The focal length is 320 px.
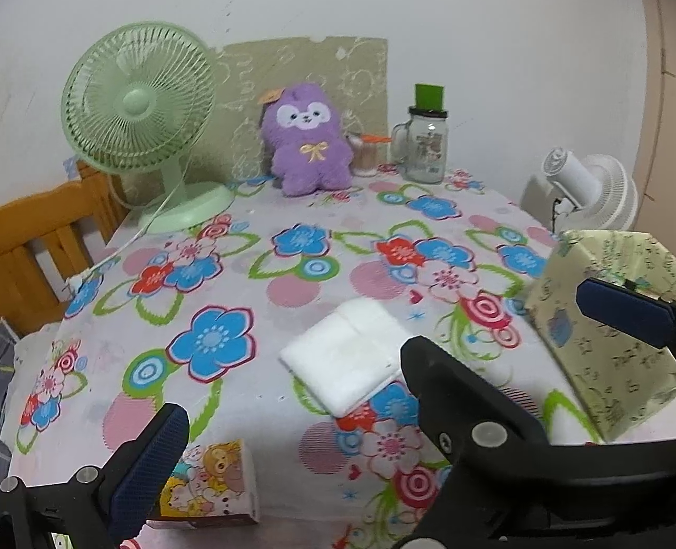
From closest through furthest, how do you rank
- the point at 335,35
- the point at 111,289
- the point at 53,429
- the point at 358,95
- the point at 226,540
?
the point at 226,540
the point at 53,429
the point at 111,289
the point at 335,35
the point at 358,95

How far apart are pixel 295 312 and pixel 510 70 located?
78.5 centimetres

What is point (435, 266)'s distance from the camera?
0.352 m

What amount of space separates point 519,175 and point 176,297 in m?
0.880

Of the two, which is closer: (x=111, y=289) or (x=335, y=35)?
(x=111, y=289)

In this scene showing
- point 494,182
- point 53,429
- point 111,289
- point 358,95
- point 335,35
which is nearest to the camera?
point 53,429

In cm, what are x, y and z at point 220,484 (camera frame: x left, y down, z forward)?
(6.5, 11.5, 14.4)

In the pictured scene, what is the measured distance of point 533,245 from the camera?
0.400 m

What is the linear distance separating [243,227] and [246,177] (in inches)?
9.15

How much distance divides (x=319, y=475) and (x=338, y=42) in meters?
0.673

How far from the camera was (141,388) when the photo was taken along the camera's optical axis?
0.222 m

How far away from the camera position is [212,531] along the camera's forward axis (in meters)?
0.137

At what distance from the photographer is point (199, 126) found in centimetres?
38.3

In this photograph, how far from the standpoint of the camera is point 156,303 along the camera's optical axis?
1.018ft

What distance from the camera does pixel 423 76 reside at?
1.925 feet

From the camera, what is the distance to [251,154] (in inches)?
23.70

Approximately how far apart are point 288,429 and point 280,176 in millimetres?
428

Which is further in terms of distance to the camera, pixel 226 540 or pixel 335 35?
pixel 335 35

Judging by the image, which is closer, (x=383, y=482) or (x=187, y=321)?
(x=383, y=482)

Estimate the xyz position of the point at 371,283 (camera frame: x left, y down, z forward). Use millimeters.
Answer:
(-35, 9, 329)

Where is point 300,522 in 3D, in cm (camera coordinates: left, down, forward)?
(2.0, 14.3, 14.6)

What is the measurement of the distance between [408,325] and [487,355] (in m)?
0.075

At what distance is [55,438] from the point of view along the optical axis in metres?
0.169
